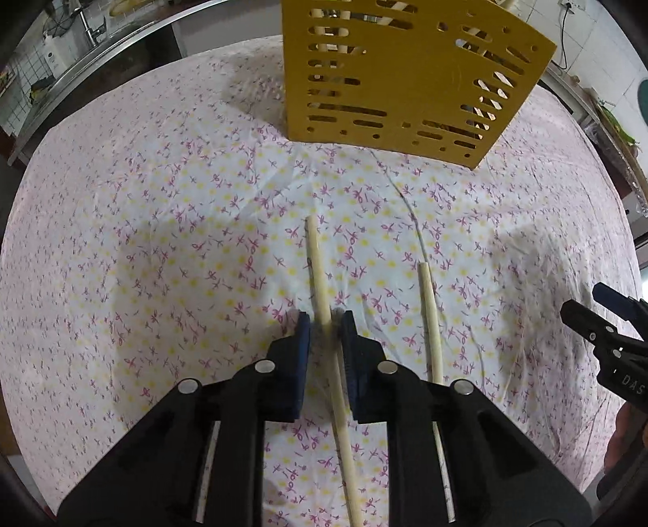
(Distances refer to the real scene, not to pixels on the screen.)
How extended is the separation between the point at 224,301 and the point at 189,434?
0.204ft

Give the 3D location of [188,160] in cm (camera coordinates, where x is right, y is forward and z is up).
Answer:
(-8.0, 12.4, 5.8)

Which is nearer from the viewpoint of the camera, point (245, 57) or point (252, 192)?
point (252, 192)

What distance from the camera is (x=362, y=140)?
13.4 cm

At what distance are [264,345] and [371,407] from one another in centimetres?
5.2

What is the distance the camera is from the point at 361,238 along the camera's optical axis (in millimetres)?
116

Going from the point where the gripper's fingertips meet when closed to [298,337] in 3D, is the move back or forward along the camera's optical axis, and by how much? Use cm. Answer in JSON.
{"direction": "back", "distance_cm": 4.4}

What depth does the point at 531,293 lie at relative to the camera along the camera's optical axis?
112 mm

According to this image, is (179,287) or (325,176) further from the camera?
(325,176)

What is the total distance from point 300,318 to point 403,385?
49mm

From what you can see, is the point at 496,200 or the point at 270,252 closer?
the point at 270,252

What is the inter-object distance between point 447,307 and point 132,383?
15.8cm

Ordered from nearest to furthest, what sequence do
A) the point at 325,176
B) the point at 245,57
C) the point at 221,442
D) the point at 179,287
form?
the point at 221,442, the point at 179,287, the point at 325,176, the point at 245,57

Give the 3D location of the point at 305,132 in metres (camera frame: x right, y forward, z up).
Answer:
(-0.011, 0.127, 0.071)

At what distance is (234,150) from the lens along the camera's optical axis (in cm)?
12.8

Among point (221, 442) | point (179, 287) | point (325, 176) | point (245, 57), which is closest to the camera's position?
point (221, 442)

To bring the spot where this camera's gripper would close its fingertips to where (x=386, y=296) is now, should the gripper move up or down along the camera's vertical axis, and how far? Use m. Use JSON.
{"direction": "up", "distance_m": 0.018}

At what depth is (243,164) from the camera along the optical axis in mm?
125

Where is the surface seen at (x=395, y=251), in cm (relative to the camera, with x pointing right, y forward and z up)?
(3.4, 11.5, 0.3)

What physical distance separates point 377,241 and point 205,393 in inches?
3.74

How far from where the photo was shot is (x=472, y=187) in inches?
5.26

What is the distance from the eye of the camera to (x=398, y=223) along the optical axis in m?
0.120

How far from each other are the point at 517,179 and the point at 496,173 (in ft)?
0.082

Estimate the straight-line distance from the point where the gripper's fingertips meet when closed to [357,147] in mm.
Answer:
102

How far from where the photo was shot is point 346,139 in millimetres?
133

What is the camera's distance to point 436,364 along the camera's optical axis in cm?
9.7

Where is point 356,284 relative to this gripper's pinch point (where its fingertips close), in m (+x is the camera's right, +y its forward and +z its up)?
(0.014, -0.022, 0.024)
